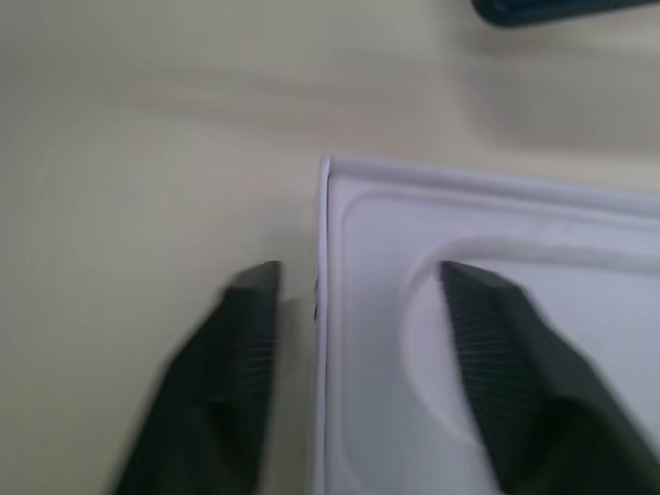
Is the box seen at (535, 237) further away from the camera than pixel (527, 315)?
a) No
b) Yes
b
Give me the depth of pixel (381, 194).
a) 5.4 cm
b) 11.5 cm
b
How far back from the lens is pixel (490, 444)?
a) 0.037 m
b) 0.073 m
b
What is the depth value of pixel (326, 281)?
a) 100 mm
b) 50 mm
a
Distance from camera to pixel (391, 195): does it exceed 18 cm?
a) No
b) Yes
a
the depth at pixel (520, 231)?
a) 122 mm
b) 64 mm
a
